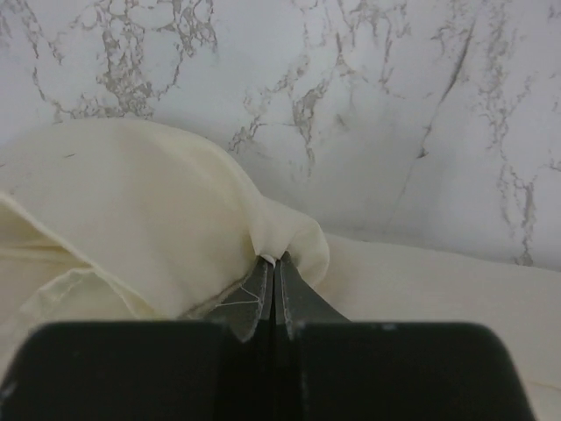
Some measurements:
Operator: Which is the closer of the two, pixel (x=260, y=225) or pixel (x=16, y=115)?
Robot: pixel (x=260, y=225)
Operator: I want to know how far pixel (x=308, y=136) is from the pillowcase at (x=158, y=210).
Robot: 9.2 centimetres
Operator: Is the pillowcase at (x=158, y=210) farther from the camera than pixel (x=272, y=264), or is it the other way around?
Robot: the pillowcase at (x=158, y=210)
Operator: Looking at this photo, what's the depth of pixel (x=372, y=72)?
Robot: 19.6 centimetres
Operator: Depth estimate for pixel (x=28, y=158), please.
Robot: 17.6 centimetres
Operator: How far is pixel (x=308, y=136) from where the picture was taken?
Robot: 19.5 centimetres
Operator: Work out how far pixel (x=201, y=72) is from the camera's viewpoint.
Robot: 18.8 centimetres
